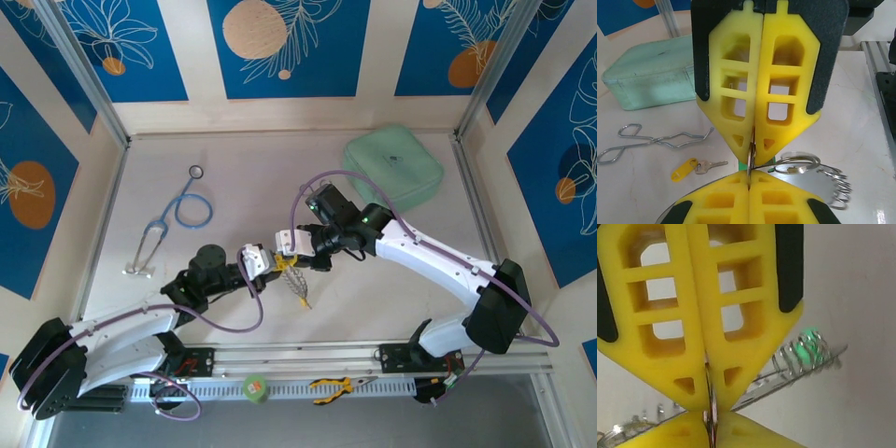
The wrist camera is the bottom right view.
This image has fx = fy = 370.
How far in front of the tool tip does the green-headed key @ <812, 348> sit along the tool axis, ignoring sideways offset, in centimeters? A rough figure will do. 17 centimeters
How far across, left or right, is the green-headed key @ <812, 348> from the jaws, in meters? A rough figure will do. Right by 0.08 meters
